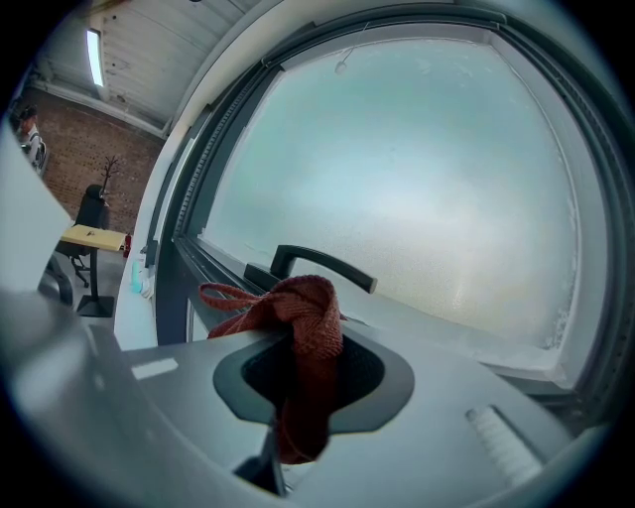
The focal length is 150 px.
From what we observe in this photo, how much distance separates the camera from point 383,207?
164mm

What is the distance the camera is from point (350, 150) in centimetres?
19.7

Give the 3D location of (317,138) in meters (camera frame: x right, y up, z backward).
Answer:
(0.002, 0.199, -0.235)

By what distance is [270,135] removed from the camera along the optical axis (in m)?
0.318

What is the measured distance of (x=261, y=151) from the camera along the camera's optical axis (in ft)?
1.053

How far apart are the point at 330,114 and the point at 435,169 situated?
0.714 ft

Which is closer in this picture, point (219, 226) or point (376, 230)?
point (376, 230)

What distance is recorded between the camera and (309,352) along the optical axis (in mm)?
71

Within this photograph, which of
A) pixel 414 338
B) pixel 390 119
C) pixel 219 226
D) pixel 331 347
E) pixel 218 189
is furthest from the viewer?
pixel 218 189

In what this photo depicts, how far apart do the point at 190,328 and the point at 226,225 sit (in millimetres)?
468

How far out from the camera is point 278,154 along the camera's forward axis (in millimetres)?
282

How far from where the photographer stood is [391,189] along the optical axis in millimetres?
163

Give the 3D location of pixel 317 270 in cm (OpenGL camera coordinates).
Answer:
(0.1, -2.8, -19.0)

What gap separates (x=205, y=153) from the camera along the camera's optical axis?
0.354 meters

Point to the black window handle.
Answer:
(323,259)

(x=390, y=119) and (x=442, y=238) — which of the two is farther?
(x=390, y=119)

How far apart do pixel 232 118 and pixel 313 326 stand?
61.9 cm

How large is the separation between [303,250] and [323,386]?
0.402 ft

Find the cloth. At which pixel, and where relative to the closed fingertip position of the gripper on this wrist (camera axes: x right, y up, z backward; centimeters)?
(304, 333), offset (0.1, 0.8, 3.4)
